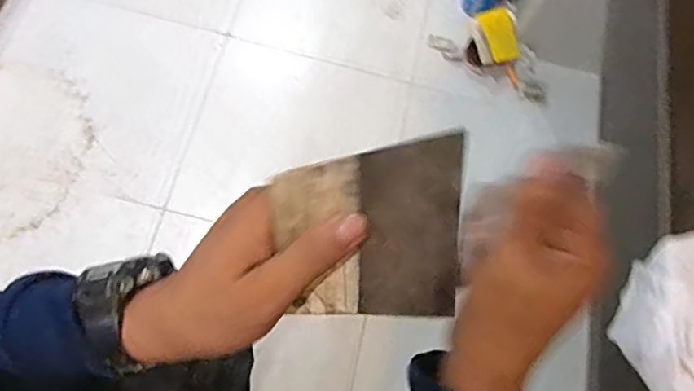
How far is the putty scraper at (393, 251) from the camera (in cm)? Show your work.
Endpoints: (272, 222), (459, 222)
Actual size: about 9.9 cm
Size in the image = 459 - 272 = 187 px
Focal length: about 550 px
Distance = focal length * actual size / size in the image = 550 * 9.9 / 187 = 29.1 cm
